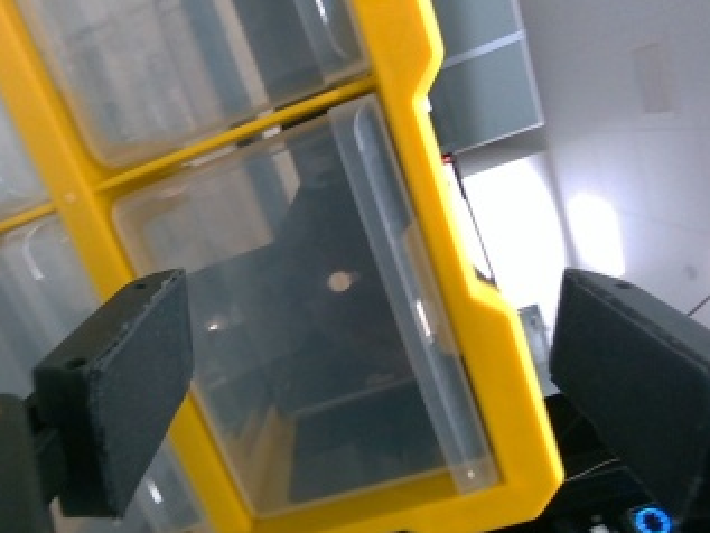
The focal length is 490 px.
Q1. What's the distance from my viewpoint to point (655,166)?
A1. It's roughly 2082 mm from the lens.

Q2. What's the 3D distance point (314,487) to point (581,151)?
A2. My estimate is 2749 mm.

Q3. Which one is more distant from the lens: point (260,180) or point (314,487)?
A3. Point (314,487) sits farther back.

